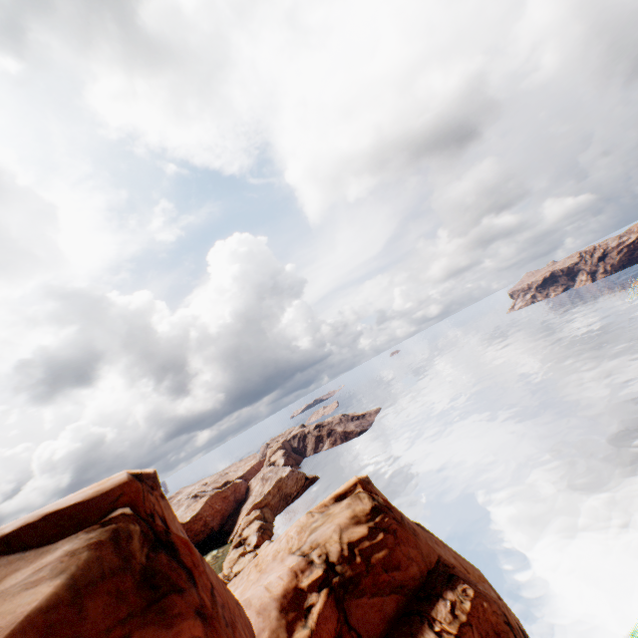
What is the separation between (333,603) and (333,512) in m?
6.25

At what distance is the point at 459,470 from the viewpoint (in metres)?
57.6

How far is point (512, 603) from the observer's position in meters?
30.2

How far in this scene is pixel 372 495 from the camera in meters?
22.4

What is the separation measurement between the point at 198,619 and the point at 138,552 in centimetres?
163

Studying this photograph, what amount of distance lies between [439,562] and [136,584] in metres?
20.0

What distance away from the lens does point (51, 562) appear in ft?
17.3

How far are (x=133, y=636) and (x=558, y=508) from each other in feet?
161

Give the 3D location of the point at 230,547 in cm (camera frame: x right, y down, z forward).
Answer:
(-1932, 5011, 6988)

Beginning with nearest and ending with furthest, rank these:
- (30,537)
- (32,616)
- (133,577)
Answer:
(32,616), (133,577), (30,537)

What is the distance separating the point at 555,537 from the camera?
34.4 meters

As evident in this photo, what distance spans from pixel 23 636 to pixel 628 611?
39.7m

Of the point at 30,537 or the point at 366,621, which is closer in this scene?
the point at 30,537

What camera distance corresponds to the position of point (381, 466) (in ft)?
256

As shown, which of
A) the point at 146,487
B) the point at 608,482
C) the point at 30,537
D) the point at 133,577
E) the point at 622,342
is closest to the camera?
the point at 133,577

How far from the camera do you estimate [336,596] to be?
50.9 ft

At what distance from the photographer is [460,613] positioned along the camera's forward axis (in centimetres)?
1509

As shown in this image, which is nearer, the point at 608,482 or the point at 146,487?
the point at 146,487

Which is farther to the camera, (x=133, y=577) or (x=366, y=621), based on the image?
(x=366, y=621)

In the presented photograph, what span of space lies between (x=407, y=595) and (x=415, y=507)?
4247 cm

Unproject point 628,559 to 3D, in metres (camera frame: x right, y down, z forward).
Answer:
(27.67, 21.52, 28.52)

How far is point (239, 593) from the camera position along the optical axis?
17.4m

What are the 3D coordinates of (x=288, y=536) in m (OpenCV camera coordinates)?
(-1.96, 14.05, 20.58)
